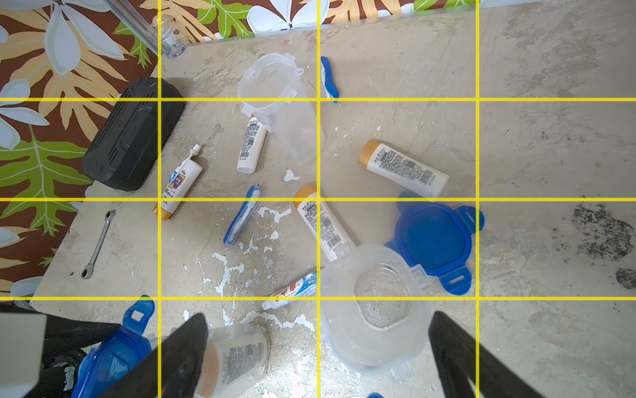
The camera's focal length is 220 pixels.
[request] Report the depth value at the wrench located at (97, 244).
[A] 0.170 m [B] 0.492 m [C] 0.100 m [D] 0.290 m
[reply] [B] 0.492 m
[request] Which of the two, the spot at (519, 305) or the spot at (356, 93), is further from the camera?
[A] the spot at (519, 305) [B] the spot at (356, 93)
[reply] [B] the spot at (356, 93)
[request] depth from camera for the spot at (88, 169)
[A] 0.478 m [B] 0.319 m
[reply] [A] 0.478 m
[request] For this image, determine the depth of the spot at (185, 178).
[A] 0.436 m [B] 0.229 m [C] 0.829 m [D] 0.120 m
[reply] [A] 0.436 m
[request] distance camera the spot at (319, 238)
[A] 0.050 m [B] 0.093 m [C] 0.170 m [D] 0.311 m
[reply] [D] 0.311 m
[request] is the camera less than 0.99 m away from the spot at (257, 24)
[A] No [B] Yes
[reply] [B] Yes
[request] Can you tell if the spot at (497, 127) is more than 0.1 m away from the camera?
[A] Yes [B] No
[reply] [A] Yes
